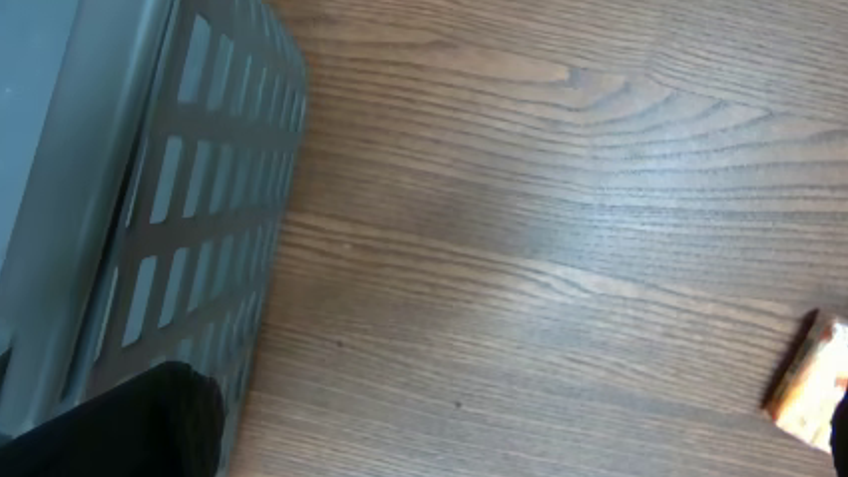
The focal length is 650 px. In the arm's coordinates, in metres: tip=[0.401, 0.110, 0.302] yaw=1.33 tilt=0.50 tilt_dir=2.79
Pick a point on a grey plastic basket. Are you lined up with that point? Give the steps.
Grey plastic basket: at (92, 64)
Where the gripper would land: (487, 249)
Error right in the picture: about -0.075 m
Error up in the picture: about 0.054 m
Picture right, in the arm's axes = (cos(yaw), sin(yaw)) = (cos(1.33), sin(1.33)) = (0.238, 0.971)
Picture up, in the arm's axes = (-sin(yaw), cos(yaw)) = (-0.971, 0.238)
Move = error right * picture right + error up * picture up = -0.075 * (0.238, 0.971) + 0.054 * (-0.971, 0.238) = (-0.070, -0.060) m
Target = tip + move = (0.401, 0.110) + (-0.070, -0.060) = (0.331, 0.050) m
Length of the move = sqrt((-0.070)^2 + (-0.060)^2) = 0.092 m
Lined up (within 0.02 m)? 0.092 >= 0.02, so no
